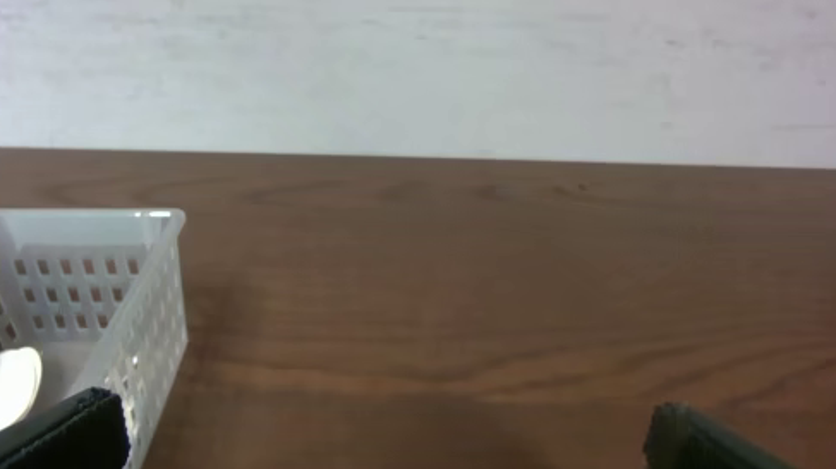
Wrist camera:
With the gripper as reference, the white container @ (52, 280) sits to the left.
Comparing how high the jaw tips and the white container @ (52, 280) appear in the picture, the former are lower.
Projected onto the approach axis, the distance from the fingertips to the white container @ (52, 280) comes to 21.8 centimeters.
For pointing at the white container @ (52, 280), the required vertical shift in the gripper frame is down.
